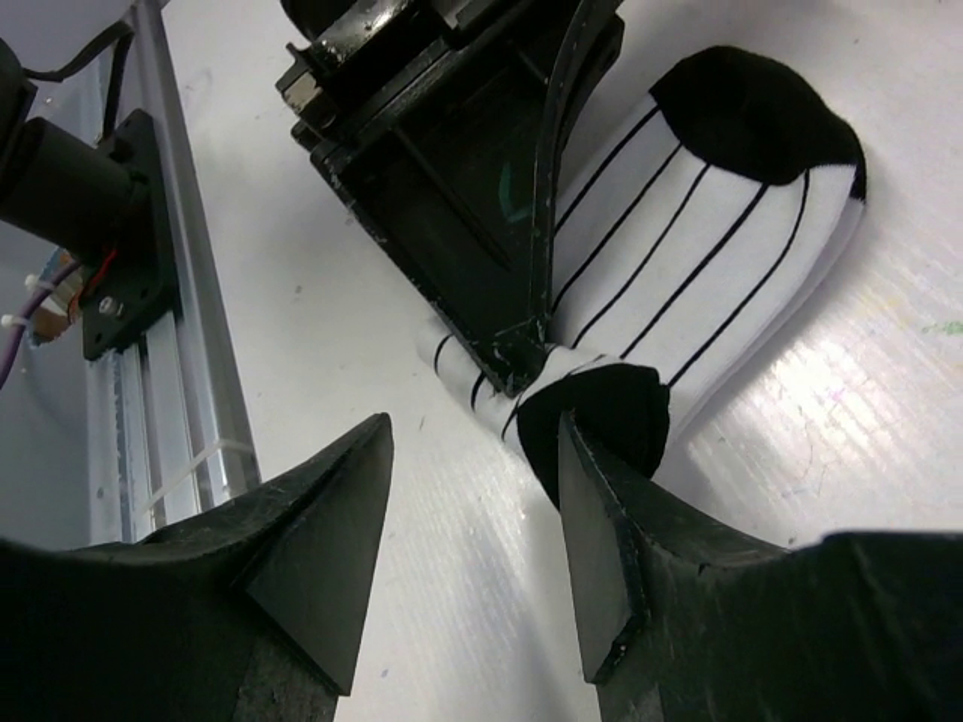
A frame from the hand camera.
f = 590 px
TCP to the sock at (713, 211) along tool axis:
0.064 m.
TCP lateral offset to the sock:
0.070 m right.
